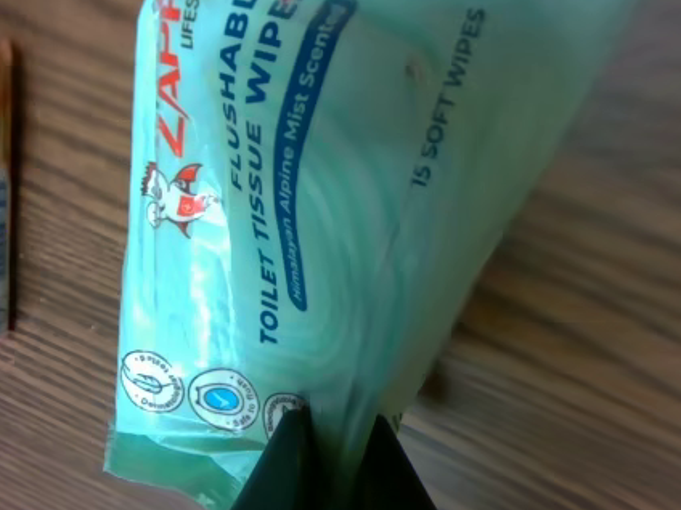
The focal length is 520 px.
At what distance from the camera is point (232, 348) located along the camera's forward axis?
0.285ft

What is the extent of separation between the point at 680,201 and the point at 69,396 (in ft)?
0.498

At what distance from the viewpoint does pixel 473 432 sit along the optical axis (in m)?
0.119

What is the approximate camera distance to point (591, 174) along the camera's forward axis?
0.101 meters

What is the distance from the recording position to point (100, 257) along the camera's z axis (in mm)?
127

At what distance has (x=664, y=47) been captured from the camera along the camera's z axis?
0.093 meters

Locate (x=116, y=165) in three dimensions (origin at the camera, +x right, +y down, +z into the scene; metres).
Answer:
(-0.052, -0.021, 0.120)

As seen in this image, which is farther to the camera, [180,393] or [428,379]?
[428,379]

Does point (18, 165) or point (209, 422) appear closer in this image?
point (209, 422)

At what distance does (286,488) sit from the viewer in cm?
6.6

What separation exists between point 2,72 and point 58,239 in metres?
0.039

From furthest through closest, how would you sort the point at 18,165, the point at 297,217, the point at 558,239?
the point at 18,165, the point at 558,239, the point at 297,217

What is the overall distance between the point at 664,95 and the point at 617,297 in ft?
0.131

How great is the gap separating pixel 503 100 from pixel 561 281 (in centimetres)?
3.9

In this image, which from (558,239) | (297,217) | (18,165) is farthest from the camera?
(18,165)

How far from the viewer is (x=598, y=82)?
97 millimetres

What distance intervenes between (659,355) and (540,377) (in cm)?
2.4

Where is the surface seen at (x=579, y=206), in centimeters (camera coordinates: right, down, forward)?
(4.7, -1.0, 10.3)

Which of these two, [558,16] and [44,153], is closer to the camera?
[558,16]

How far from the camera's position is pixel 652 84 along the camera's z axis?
95 mm

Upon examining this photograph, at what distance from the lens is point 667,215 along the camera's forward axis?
100 millimetres

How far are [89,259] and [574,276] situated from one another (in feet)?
0.367

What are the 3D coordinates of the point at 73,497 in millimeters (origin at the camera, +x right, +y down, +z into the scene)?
(-76, 69, 148)
